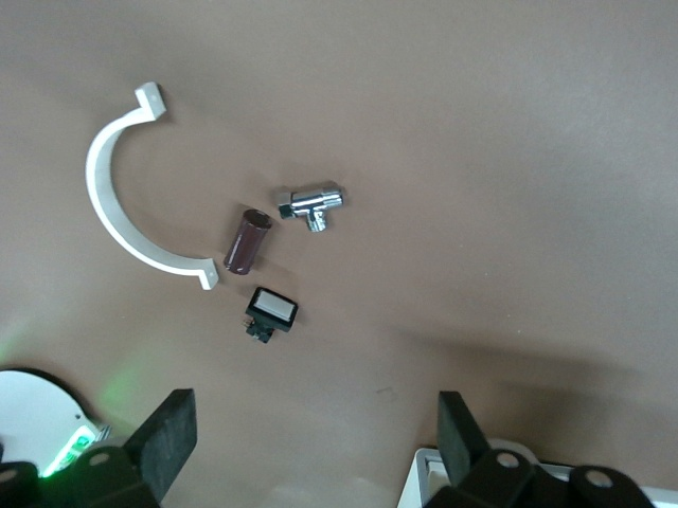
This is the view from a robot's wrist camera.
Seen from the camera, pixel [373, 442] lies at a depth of 560 mm.
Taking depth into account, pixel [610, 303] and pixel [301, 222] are 324 mm apart.
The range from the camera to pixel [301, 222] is 402 mm.
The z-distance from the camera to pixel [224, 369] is 515 mm.
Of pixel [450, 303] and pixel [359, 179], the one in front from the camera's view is pixel [359, 179].
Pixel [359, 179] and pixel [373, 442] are 375 mm apart.
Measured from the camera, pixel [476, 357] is 467 mm away.
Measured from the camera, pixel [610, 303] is 415 mm away.
